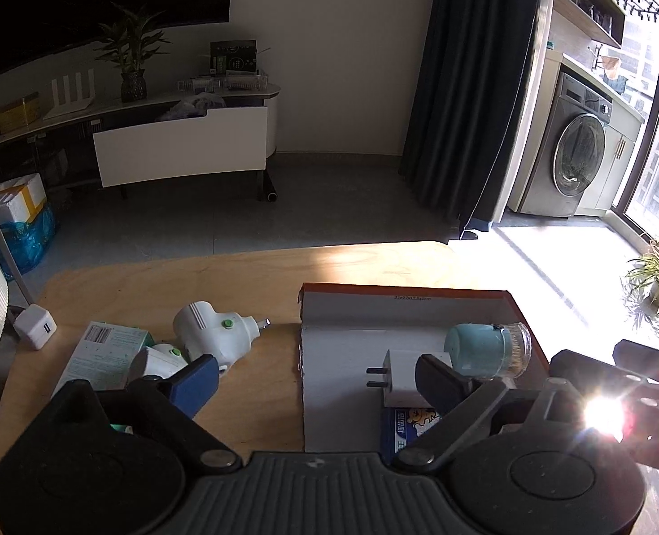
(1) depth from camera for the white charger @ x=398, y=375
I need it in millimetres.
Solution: 224 mm
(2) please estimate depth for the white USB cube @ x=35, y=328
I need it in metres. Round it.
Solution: 0.24 m
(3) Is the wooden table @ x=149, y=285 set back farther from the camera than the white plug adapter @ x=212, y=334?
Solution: Yes
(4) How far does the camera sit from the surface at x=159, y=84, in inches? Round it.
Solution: 45 in
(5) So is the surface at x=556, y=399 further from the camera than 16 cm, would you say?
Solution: No
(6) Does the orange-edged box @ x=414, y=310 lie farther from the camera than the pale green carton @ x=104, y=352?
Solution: Yes
